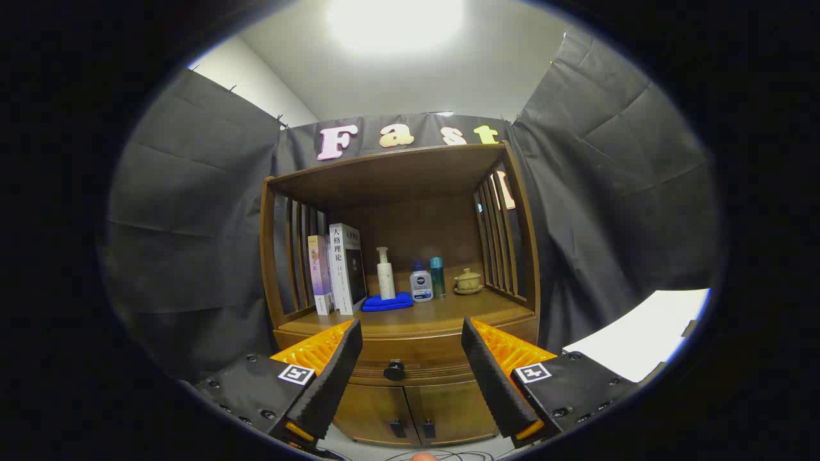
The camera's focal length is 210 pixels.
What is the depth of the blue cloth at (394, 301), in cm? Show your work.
Real span ~ 12.8 cm
Endpoints: (363, 305), (411, 299)
Span in pixels = sqrt((411 - 363)**2 + (305 - 299)**2) = 48 px
Depth = focal length * real span / span in pixels = 210 * 12.8 / 48 = 56.0 cm
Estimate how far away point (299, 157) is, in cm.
112.3
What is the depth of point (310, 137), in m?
1.182
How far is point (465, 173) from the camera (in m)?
0.506
